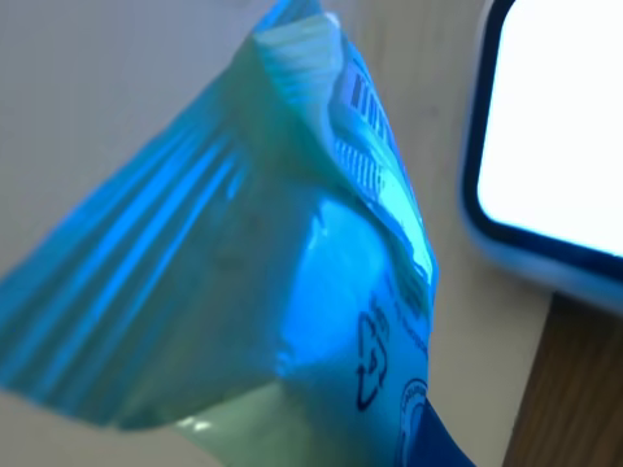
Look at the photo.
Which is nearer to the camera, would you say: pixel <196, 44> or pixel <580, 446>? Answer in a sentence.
The closer one is pixel <196, 44>.

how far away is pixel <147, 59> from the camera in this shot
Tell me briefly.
Around 6.3 inches.

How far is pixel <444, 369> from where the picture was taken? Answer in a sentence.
The depth is 8.8 inches.

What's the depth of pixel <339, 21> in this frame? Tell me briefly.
Around 6.3 inches.

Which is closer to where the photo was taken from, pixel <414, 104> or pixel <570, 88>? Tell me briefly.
Pixel <570, 88>, I think.

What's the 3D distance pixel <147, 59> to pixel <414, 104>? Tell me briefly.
Looks like 4.1 inches.

